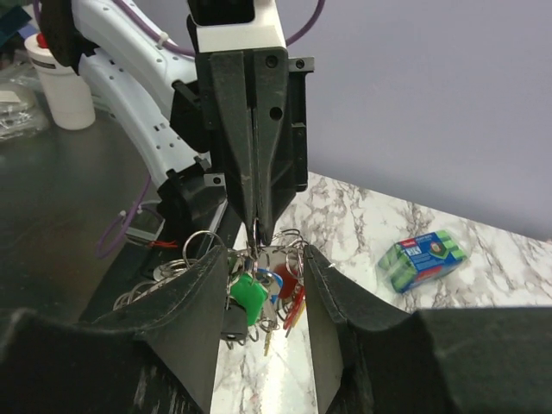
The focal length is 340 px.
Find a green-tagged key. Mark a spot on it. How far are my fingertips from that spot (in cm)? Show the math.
Where the fingertips would meet: at (264, 253), depth ≈ 14.9 cm
Green-tagged key: at (250, 295), depth ≈ 19.1 cm
Ahead = object depth - fingertip depth = 19.1 - 14.9 = 4.2 cm
Right of the fingertips ≈ -1.0 cm
Down from the fingertips ≈ 2.9 cm
Total distance = sqrt(ahead^2 + right^2 + down^2) = sqrt(4.2^2 + (-1.0)^2 + 2.9^2) = 5.2 cm
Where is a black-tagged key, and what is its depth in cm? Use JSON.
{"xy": [235, 323], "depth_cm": 19.2}
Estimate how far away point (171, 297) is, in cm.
8.8
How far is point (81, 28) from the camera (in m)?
0.41
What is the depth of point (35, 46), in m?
0.57
